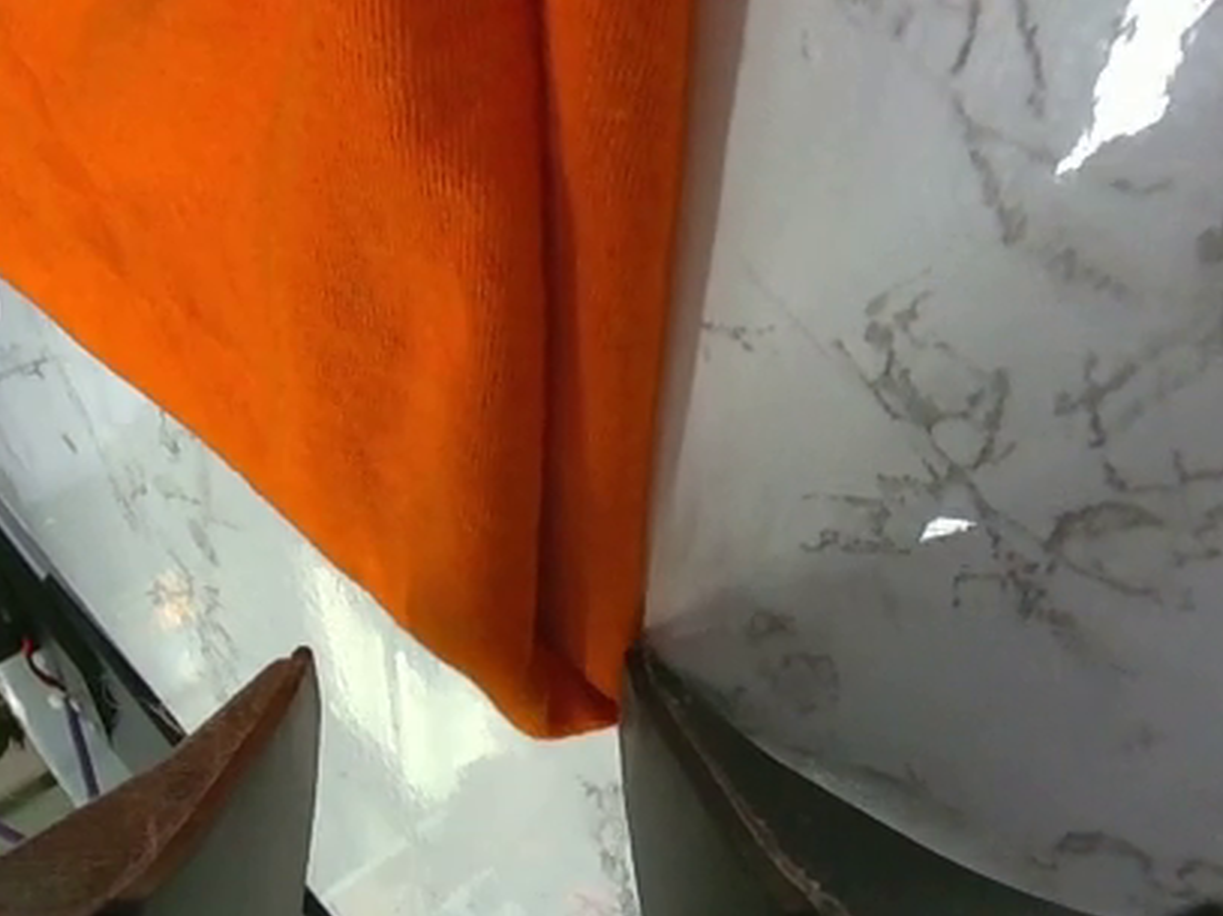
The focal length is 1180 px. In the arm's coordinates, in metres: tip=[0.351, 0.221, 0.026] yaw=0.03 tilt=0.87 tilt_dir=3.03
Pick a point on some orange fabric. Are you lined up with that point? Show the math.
Orange fabric: pixel (292, 91)
Spot straight below the gripper: (475, 681)
Error right in the picture ≈ -0.021 m
Error up in the picture ≈ 0.071 m
Picture right, in the arm's axes = (cos(yaw), sin(yaw)) = (cos(0.03), sin(0.03)) = (1.000, 0.030)
Picture up, in the arm's axes = (-sin(yaw), cos(yaw)) = (-0.030, 1.000)
Move = error right × picture right + error up × picture up = -0.021 × (1.000, 0.030) + 0.071 × (-0.030, 1.000) = (-0.023, 0.070) m
Target = tip + move = (0.351, 0.221) + (-0.023, 0.070) = (0.328, 0.291) m
Distance to move = √((-0.023)² + 0.070²) = 0.074 m
Lined up (within 0.02 m)? 0.074 ≥ 0.02, so no
